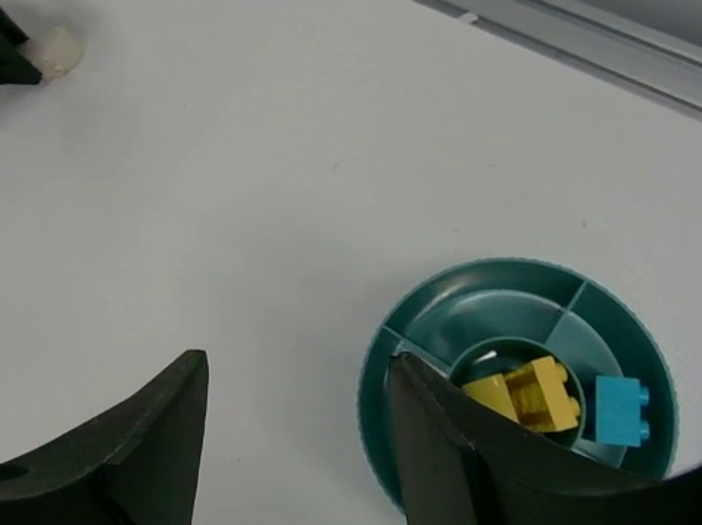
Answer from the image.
1. If a horizontal line sweeps up the photo from its bottom edge, which would it touch first, the yellow lego located at x=526, y=396 or the white lego located at x=55, y=53?
The yellow lego
2. If a box is put right beside the yellow lego located at x=526, y=396 on its left-hand side in the picture, is it horizontally closer to the white lego located at x=55, y=53 than the yellow lego located at x=526, y=396 is?
Yes
3. Printed on a clear overhead transparency and flipped over, which side of the white lego located at x=55, y=53 would the raised metal rail located at x=533, y=3 show up on, left or right?
Left
4. If this photo were rotated 180 degrees, which would then sit nearer the bottom edge, the white lego located at x=55, y=53 or the yellow lego located at x=526, y=396?
The white lego
